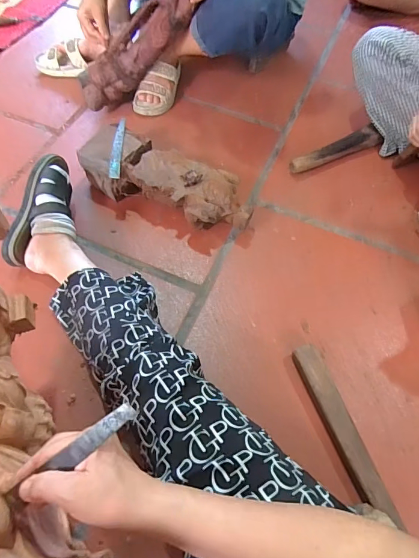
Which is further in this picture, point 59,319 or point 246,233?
point 246,233

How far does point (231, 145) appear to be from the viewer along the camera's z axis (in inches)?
37.46

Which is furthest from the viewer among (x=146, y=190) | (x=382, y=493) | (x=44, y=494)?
(x=146, y=190)

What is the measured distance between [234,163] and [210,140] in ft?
0.290

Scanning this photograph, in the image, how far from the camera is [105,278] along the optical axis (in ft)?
2.259

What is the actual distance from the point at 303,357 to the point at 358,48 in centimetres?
72.0

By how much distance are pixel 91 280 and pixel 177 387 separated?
0.270 meters

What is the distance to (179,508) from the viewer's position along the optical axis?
316 mm

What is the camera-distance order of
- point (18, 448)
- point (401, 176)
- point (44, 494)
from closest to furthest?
point (44, 494) < point (18, 448) < point (401, 176)

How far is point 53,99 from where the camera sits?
1009 millimetres

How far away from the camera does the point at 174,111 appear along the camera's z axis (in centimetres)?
100.7

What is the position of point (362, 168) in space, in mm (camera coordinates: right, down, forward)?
(368, -267, 904)

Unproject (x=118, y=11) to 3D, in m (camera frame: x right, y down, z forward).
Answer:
(-0.247, -0.725, 1.019)

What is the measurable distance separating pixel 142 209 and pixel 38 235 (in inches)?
8.84

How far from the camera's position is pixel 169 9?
803mm

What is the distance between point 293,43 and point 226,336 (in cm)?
97.6

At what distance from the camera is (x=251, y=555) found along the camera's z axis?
0.989ft

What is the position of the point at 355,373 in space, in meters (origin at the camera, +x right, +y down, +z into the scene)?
(0.261, 0.168, 0.684)

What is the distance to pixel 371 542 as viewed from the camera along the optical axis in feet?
0.950

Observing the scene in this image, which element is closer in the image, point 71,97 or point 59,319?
point 59,319

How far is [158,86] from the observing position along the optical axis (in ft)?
3.185

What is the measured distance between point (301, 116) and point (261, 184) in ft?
0.883

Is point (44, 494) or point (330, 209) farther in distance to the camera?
point (330, 209)
